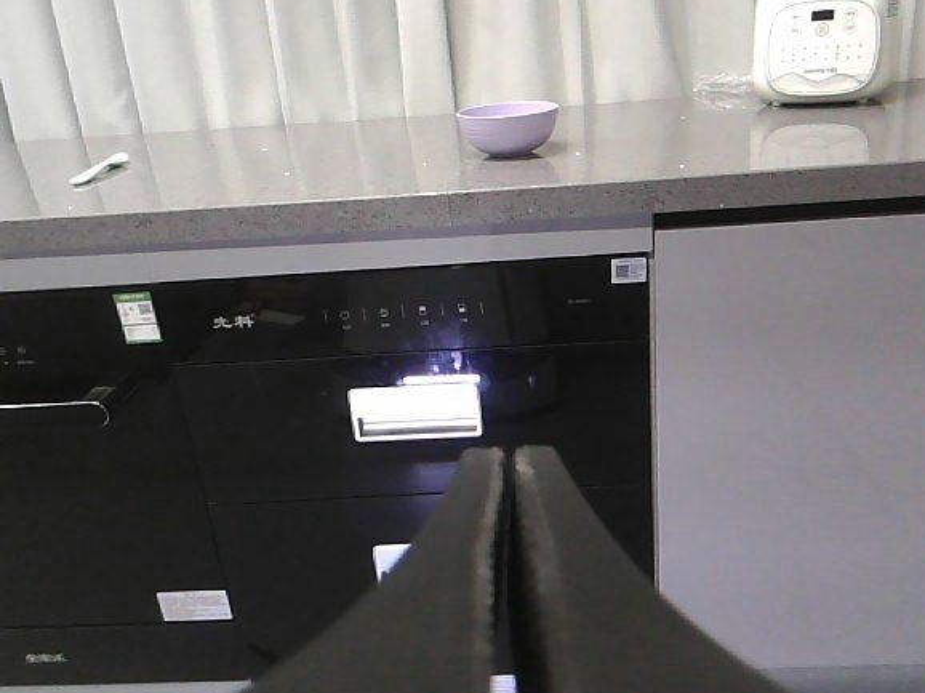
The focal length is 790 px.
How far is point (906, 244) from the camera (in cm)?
87.4
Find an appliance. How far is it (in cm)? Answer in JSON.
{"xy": [826, 8], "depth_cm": 111.8}
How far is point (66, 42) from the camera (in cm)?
144.8
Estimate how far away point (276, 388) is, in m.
0.986
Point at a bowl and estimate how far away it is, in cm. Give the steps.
Location: (509, 128)
Endpoints: (460, 128), (552, 128)
Size in pixels = 552 - 460 = 92 px
Actual size ≈ 11.7 cm
Depth = focal length * actual size / size in pixels = 790 * 11.7 / 92 = 100.5 cm
